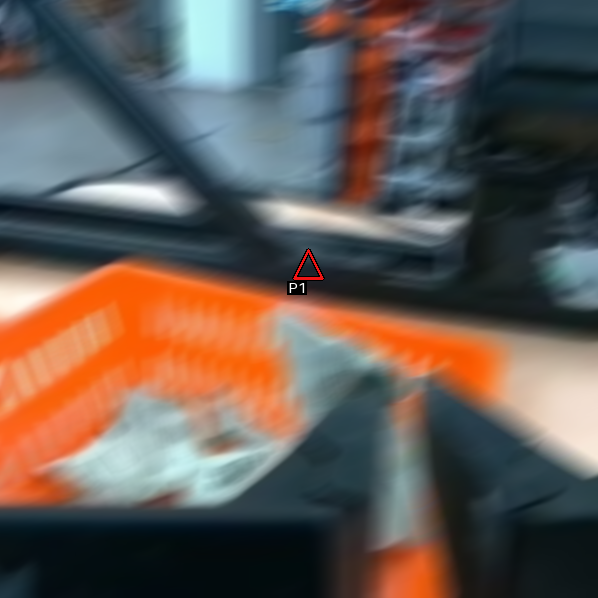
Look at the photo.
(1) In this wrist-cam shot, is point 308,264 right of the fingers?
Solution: No.
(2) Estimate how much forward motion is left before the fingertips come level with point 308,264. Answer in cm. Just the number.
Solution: 20.3
